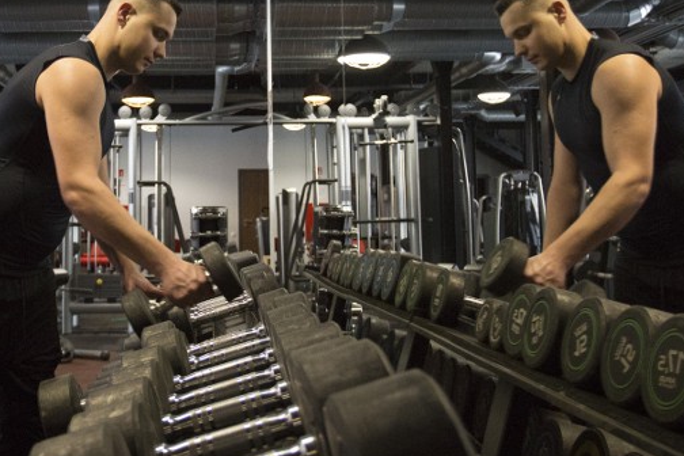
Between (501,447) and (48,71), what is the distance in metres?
1.18

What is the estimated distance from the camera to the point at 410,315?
2.04 metres

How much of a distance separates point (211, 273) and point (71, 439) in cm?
85

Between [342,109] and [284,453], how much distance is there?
6099mm

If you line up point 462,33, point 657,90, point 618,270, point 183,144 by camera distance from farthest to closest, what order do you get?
1. point 183,144
2. point 462,33
3. point 618,270
4. point 657,90

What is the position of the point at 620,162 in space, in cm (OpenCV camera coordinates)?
(57, -13, 156)

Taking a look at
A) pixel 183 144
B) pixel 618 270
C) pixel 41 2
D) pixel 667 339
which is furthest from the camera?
pixel 183 144

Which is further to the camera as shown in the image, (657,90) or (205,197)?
(205,197)

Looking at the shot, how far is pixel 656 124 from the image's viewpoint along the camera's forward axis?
1.59 metres

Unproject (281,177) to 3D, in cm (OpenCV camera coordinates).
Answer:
(-91, -77, 1120)

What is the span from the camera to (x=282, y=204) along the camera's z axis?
198 inches

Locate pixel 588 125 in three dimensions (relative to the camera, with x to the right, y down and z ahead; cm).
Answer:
(56, -24, 175)

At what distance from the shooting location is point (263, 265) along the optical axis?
6.91 ft

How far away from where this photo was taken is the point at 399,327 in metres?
2.25

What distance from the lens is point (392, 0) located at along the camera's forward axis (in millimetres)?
5985

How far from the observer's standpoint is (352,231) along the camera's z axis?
5.43 meters

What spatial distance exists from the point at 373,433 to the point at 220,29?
22.8ft

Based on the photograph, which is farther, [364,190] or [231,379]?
[364,190]

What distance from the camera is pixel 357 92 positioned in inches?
459

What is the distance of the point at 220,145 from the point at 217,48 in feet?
14.5

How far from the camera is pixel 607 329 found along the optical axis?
1201mm

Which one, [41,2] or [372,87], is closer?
[41,2]

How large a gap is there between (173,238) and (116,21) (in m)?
4.73
